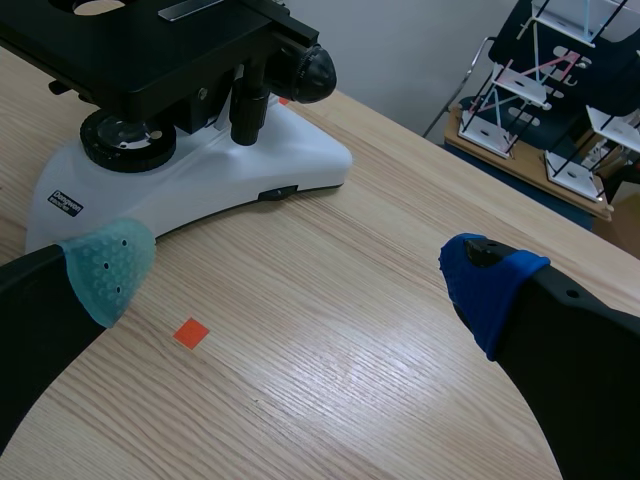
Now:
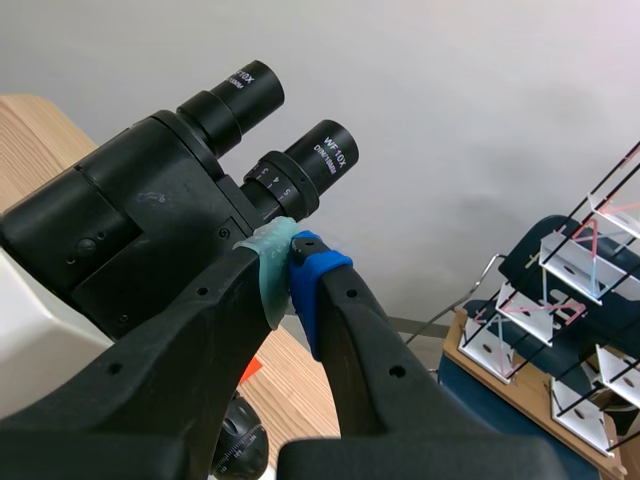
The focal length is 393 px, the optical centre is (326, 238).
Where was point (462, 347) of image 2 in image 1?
[462, 132]
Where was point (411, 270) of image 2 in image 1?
[400, 84]
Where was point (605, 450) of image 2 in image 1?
[595, 197]
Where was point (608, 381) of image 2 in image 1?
[599, 129]
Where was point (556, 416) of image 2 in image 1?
[551, 177]
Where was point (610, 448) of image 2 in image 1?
[599, 194]
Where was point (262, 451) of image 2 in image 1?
[326, 67]
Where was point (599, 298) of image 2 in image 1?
[592, 41]
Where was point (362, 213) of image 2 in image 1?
[343, 24]
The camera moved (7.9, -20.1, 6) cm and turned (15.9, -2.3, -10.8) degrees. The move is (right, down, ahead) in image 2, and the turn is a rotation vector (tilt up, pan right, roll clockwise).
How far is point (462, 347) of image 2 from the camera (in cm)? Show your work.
Same point in image 1: (462, 132)
Lens distortion: small
With the camera's turn undone = (462, 132) rotated by (-15.9, 2.3, 10.8) degrees = (483, 270)
Shift in y = 270 − 347 = -77 px
Pixels from centre = 270 − 238 = 32 px
Depth = (focal length × move down − pixels from centre × move ahead) ÷ shift = (393 × (-20.1) − 32 × 6) ÷ (-77) = (-7899.3 − 192) ÷ (-77) = -8091.3 ÷ (-77) = 105.1 cm
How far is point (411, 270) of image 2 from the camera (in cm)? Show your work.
Same point in image 1: (400, 84)
Lens distortion: small
With the camera's turn undone = (400, 84) rotated by (-15.9, 2.3, 10.8) degrees = (428, 216)
Shift in y = 216 − 270 = -54 px
Pixels from centre = 216 − 238 = -22 px
Depth = (focal length × move down − pixels from centre × move ahead) ÷ shift = (393 × (-20.1) − (-22) × 6) ÷ (-54) = (-7899.3 − (-132)) ÷ (-54) = -7767.3 ÷ (-54) = 143.8 cm
